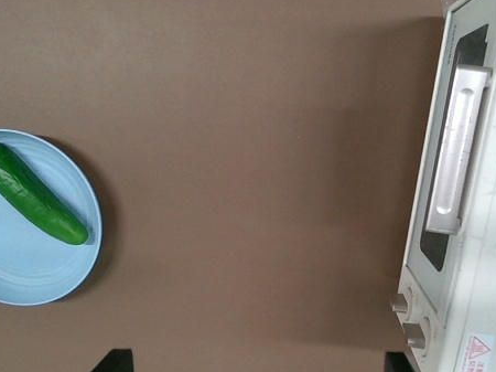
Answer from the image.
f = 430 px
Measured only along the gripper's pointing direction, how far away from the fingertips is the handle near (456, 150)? 19.1 cm.
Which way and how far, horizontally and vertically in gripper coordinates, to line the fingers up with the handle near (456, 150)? Right 13.7 cm, up 7.3 cm.
